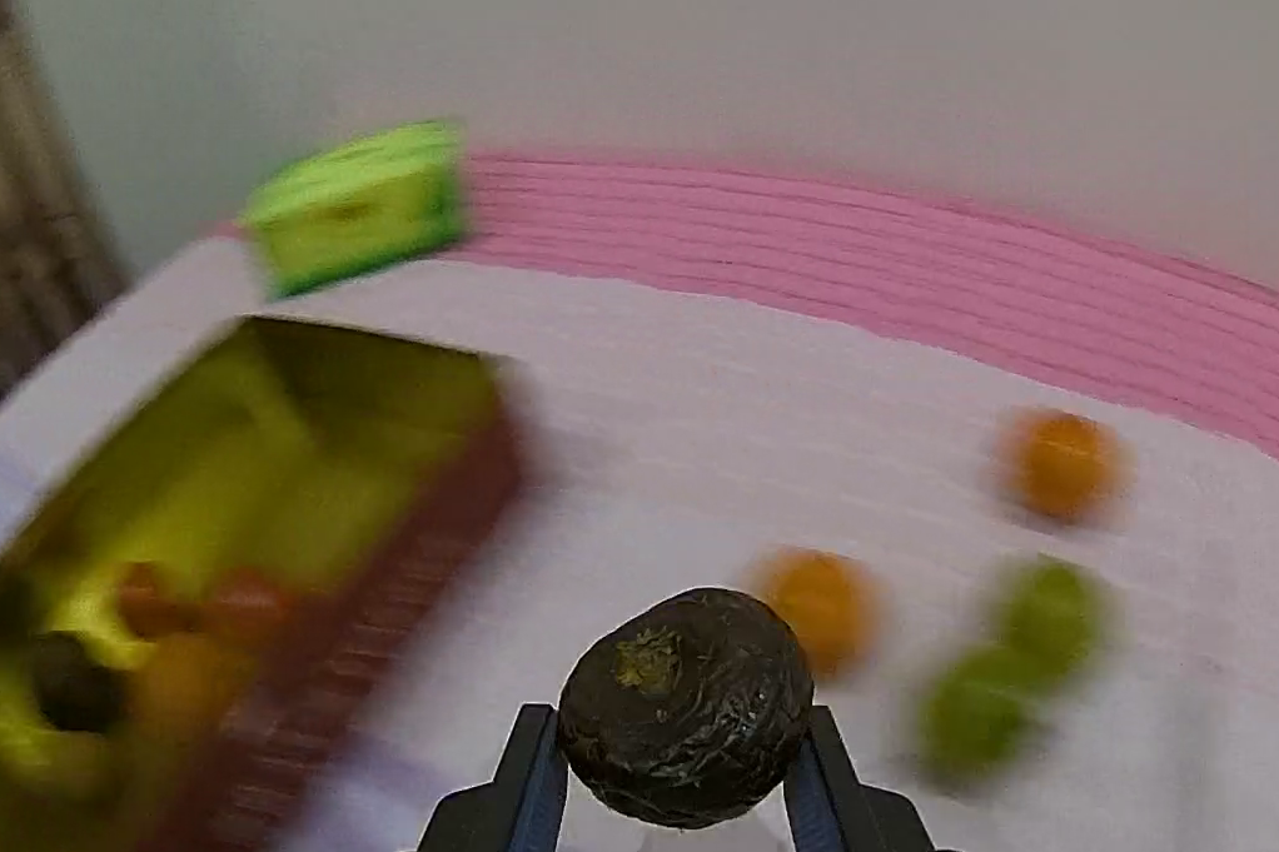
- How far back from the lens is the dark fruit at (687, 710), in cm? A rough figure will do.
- That's 10 centimeters.
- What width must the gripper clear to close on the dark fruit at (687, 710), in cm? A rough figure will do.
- Approximately 4 centimeters.
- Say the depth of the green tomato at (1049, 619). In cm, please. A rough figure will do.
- Roughly 19 centimeters from the viewpoint.
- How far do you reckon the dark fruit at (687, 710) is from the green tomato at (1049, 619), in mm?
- About 129 millimeters, straight-line.
